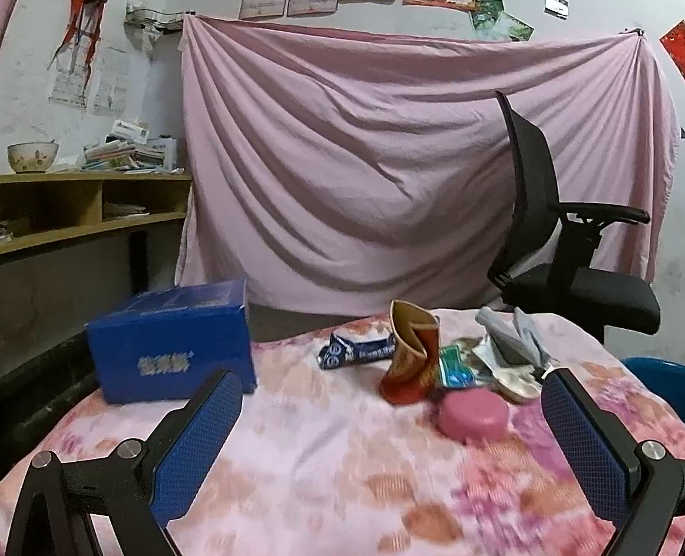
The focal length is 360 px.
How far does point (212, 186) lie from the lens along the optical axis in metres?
1.19

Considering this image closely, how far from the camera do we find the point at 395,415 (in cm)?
28.4

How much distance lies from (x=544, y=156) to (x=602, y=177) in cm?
35.1

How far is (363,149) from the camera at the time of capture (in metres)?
1.15

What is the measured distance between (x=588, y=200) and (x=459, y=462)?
4.185ft

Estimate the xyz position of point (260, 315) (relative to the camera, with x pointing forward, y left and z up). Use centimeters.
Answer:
(137.6, 32.1, -14.6)

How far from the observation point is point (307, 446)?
0.799 ft

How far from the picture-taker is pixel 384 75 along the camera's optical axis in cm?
108.8

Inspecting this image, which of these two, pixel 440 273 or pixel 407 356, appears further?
pixel 440 273

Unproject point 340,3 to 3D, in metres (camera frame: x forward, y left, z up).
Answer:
(1.089, 0.043, 1.043)

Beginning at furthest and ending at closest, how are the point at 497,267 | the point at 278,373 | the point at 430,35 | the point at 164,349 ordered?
the point at 430,35 > the point at 497,267 > the point at 278,373 > the point at 164,349

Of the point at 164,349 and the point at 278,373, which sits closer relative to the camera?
the point at 164,349

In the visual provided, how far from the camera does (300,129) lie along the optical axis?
45.47 inches

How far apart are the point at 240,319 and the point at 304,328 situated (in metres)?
1.09

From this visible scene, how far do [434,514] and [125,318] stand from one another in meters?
0.27

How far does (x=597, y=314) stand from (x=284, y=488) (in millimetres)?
742

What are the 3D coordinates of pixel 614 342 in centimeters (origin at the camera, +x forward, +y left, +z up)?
(123.3, -117.3, -29.6)

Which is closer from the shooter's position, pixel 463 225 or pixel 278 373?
pixel 278 373

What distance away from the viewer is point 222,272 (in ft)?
4.14

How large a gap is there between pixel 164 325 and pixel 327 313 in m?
1.00

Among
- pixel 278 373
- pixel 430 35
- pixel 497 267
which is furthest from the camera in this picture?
pixel 430 35

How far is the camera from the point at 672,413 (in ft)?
0.75

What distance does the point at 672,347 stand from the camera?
1188 mm
